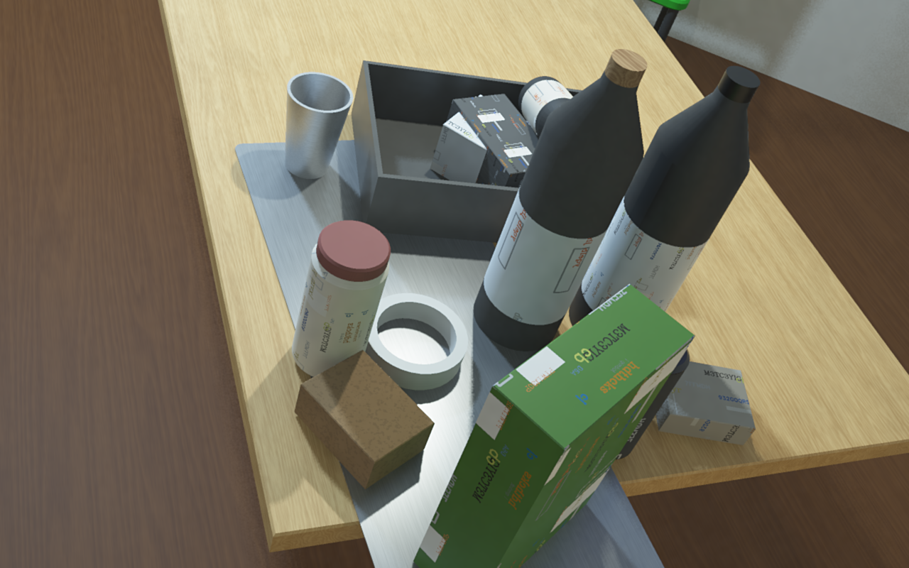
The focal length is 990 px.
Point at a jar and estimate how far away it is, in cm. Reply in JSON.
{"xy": [340, 295], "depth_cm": 79.8}
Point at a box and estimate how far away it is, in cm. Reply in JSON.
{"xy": [708, 405], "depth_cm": 94.3}
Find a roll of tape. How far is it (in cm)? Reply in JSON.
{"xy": [429, 316], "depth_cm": 95.3}
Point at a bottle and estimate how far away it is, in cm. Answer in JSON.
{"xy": [674, 199], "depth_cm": 85.9}
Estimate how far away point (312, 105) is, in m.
1.055
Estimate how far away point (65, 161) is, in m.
2.251
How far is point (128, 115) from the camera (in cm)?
241.4
